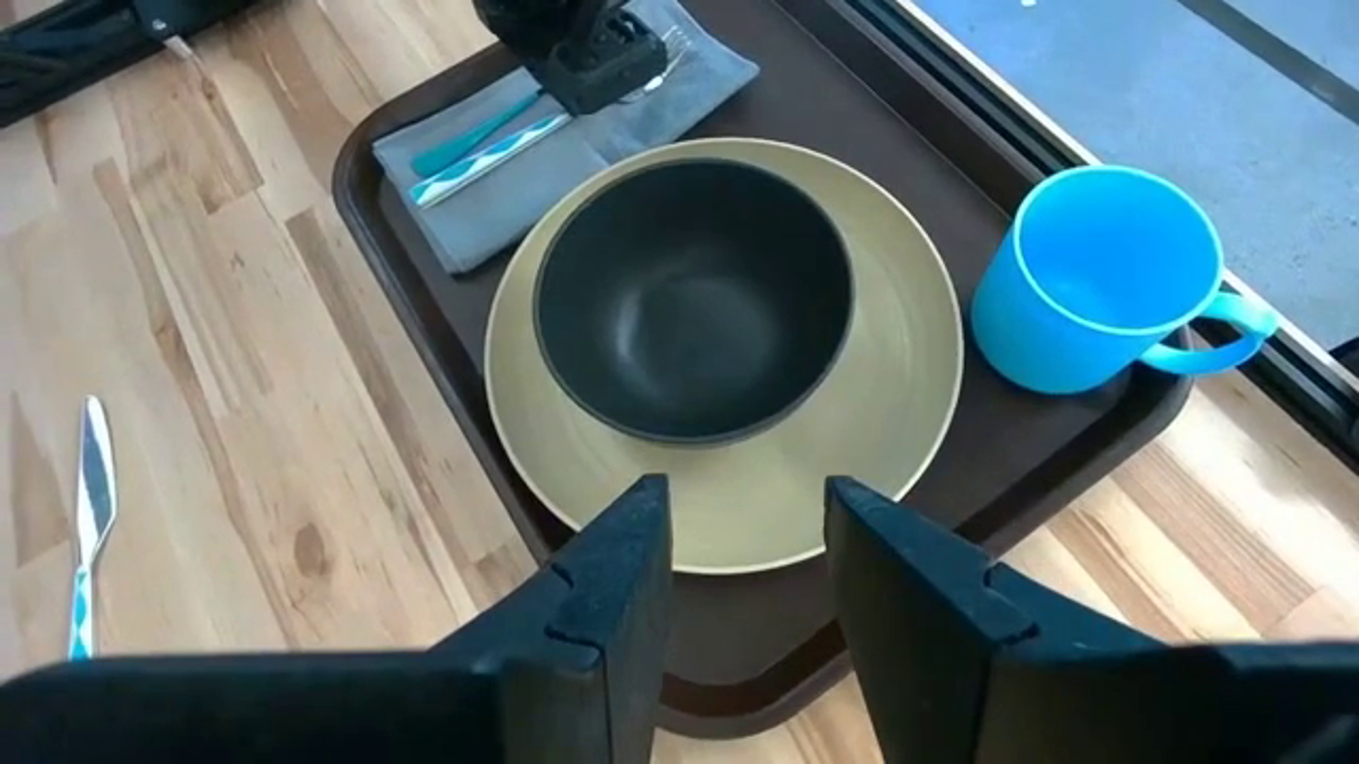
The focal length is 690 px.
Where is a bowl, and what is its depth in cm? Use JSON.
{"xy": [695, 279], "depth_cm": 38.1}
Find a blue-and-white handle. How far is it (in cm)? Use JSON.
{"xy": [451, 181], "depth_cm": 44.1}
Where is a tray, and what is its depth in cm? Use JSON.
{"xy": [846, 98], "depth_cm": 45.7}
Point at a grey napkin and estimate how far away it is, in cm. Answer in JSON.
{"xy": [493, 211], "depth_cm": 43.6}
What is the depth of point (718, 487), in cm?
36.3
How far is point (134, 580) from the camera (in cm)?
38.3
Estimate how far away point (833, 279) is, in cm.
32.7
